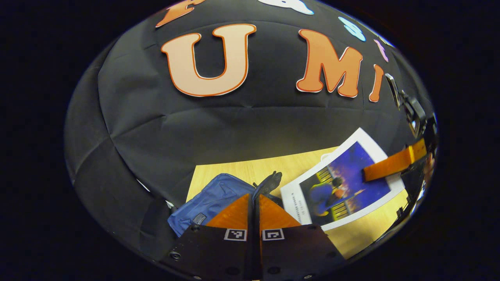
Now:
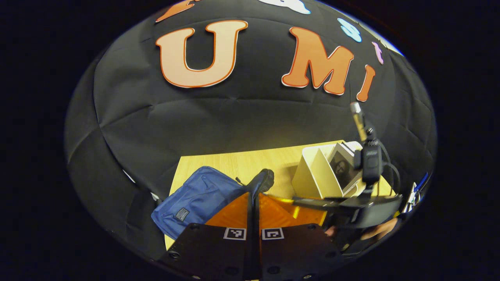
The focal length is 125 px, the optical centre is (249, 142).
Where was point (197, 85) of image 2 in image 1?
[211, 94]
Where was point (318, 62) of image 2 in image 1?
[331, 65]
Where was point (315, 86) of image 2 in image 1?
[330, 90]
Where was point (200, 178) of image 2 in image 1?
[218, 185]
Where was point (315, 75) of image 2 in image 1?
[328, 78]
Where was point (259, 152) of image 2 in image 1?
[276, 158]
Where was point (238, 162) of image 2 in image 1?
[255, 169]
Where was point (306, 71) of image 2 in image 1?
[320, 75]
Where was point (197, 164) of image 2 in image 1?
[214, 173]
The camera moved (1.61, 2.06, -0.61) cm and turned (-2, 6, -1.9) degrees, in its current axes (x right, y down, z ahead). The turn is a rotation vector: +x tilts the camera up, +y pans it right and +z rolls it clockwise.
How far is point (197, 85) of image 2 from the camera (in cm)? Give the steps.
Same point in image 1: (211, 94)
Lens distortion: too large to triangulate
Depth ≈ 37.4 cm
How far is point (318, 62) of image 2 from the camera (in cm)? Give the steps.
Same point in image 1: (331, 65)
Lens distortion: too large to triangulate
Depth ≈ 32.9 cm
